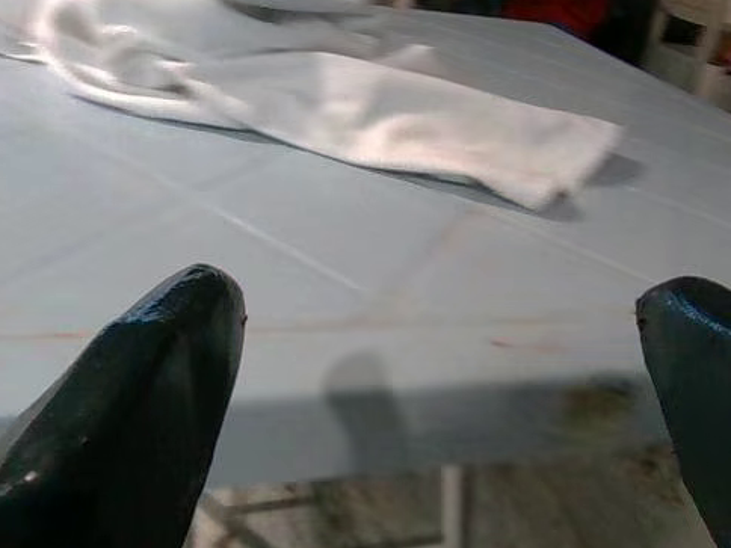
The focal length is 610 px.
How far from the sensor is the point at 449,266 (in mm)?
263

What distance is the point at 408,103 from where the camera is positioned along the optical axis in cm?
36.3

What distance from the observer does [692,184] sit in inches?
15.30

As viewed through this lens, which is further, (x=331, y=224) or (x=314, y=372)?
(x=331, y=224)

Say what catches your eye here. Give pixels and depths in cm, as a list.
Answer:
- tabletop (361, 264): 25.6 cm
- white cloth (272, 38): 35.8 cm

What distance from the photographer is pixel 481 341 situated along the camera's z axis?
221mm

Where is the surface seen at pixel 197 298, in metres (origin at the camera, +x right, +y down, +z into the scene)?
(-0.023, 0.003, 0.086)

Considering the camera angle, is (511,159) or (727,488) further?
(511,159)

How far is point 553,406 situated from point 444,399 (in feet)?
0.137

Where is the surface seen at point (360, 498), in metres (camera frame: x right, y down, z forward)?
(-0.008, 0.383, 1.045)

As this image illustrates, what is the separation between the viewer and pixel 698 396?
8.4 cm

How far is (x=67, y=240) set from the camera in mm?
249

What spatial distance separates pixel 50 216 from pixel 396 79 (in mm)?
209

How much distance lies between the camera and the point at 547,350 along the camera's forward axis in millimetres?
221

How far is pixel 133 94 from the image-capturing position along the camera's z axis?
360mm

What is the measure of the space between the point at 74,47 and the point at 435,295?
0.902 feet

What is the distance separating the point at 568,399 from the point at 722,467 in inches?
5.33

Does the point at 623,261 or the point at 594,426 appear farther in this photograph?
the point at 623,261
